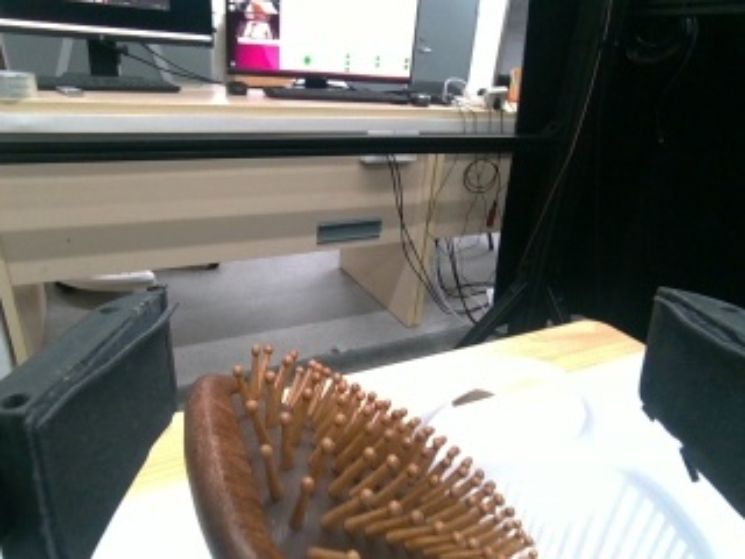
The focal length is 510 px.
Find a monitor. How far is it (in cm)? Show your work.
Position in the image: (320, 40)
Edges: (226, 43), (413, 43)
Apparent span = 413 - 226 = 187 px
True span ≈ 60.2 cm
Distance = focal length · true span / apparent span = 510 · 60.2 / 187 = 164.2 cm
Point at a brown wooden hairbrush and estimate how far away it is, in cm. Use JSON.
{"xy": [324, 478], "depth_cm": 11.5}
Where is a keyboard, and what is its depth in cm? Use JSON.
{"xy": [89, 82], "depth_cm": 132.6}
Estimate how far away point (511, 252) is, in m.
1.44
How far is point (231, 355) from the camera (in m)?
1.53
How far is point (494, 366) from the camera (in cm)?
49.0
